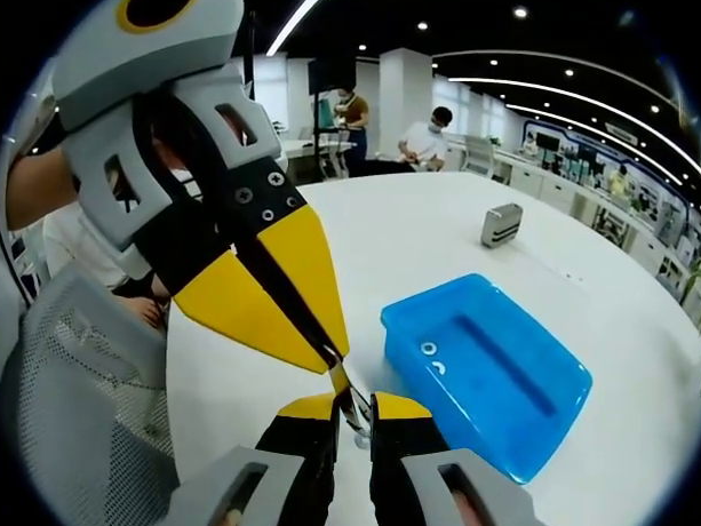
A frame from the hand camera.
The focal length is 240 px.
**Quick check: how far is the small grey metal block located at (501, 224) from the spot at pixel (285, 77)? Use m. Tell me briefly.**
Around 4.605 m, point to point.

**What's the range from the camera to the small grey metal block located at (501, 224)? Use m. Tell me briefly.**
Depth: 0.355 m.

**Find the distance between the spot at pixel (232, 309) and the camera. Use m. Tell me briefly.**
The camera is 0.057 m from the spot at pixel (232, 309).

**Of the two, the spot at pixel (441, 224) and the spot at pixel (396, 253), which one is farther back? Tell me briefly.**
The more distant is the spot at pixel (441, 224).

**So how far away from us is the spot at pixel (254, 143) in this picture? Use m. Tell me briefly.**
Roughly 0.073 m from the viewpoint.

**In terms of depth, which comes first from the camera: the spot at pixel (400, 234) or the spot at pixel (381, 279)? Tell me briefly.**
The spot at pixel (381, 279) sits closer.

